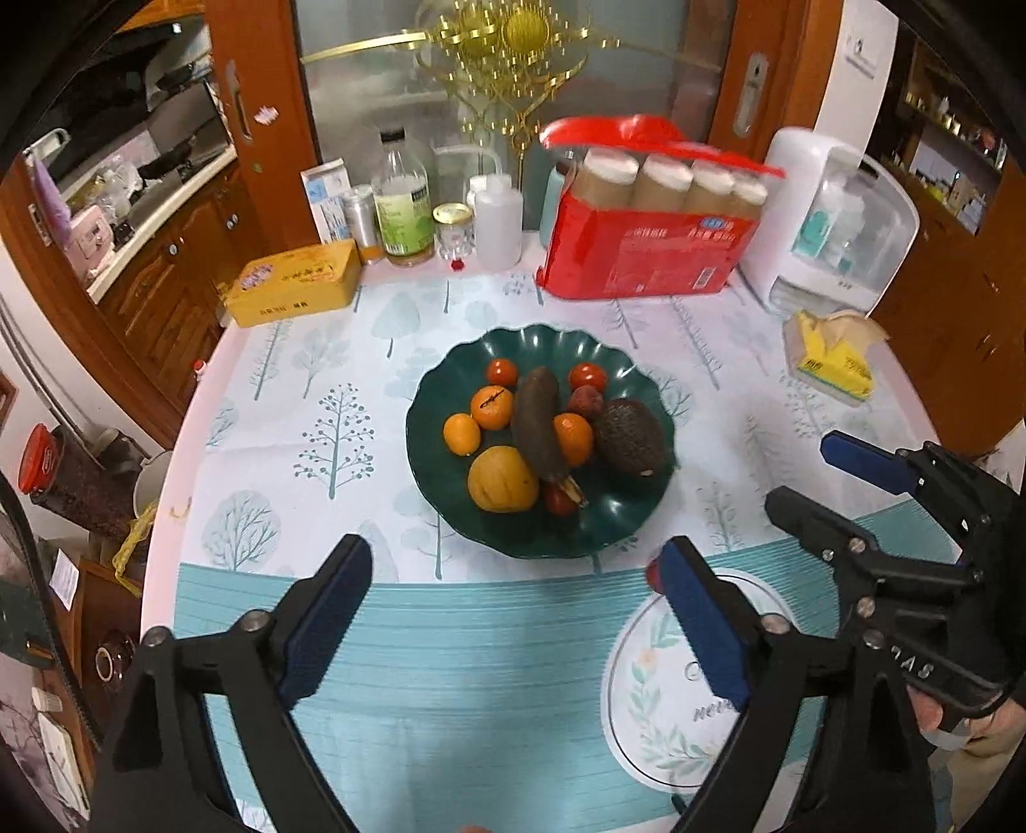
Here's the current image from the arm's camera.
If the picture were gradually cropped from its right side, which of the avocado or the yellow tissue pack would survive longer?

the avocado

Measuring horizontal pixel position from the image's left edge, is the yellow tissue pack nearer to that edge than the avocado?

no

